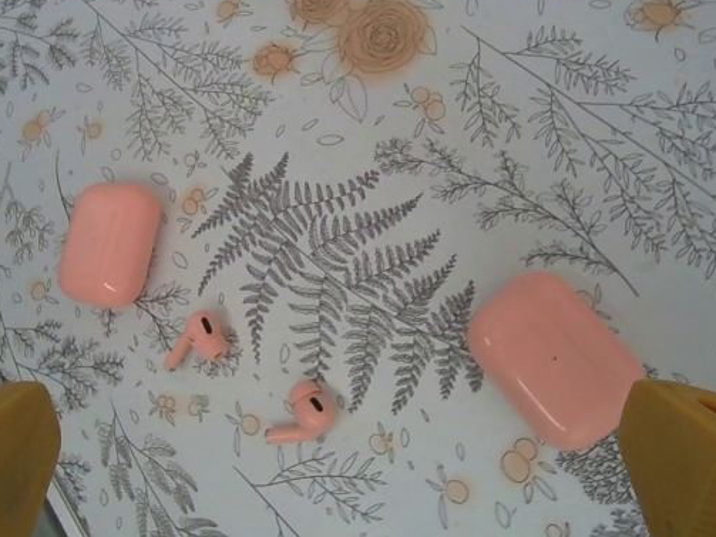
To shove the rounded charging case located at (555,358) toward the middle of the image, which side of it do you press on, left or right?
right
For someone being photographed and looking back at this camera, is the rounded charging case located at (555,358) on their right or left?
left
